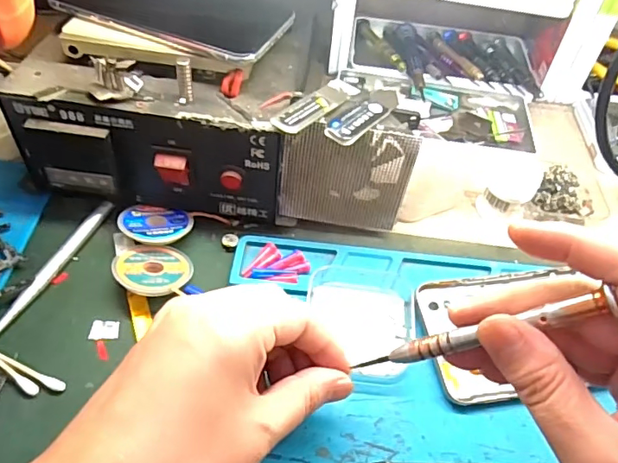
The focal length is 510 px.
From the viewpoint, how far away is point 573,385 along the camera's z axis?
173 millimetres

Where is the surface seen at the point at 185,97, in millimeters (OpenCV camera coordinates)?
(-71, -77, 293)

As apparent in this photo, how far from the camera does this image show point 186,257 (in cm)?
32.3

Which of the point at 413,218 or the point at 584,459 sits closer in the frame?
the point at 584,459

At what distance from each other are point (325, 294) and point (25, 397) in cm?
16.8

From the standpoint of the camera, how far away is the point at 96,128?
0.969 feet

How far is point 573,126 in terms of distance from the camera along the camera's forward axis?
1.526ft

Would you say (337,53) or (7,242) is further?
(337,53)

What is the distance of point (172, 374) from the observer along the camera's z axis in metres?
0.183

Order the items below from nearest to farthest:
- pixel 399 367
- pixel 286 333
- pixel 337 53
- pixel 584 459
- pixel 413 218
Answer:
pixel 584 459 < pixel 286 333 < pixel 399 367 < pixel 413 218 < pixel 337 53

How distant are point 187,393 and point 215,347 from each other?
0.061 feet

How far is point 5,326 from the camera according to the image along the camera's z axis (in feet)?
0.937

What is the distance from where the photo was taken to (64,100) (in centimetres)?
28.9

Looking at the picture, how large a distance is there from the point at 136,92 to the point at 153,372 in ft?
0.579

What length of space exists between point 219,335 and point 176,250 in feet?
0.479

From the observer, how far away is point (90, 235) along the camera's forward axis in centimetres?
33.2

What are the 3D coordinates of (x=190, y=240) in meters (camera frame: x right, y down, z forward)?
(-0.078, 0.006, 0.338)

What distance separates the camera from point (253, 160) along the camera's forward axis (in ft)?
0.998

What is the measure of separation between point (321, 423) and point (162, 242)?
14.8 centimetres

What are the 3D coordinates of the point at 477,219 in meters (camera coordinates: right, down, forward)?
(0.125, -0.009, 0.374)

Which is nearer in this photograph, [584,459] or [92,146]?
[584,459]

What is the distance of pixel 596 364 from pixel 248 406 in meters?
0.137

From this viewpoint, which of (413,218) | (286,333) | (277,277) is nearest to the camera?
(286,333)
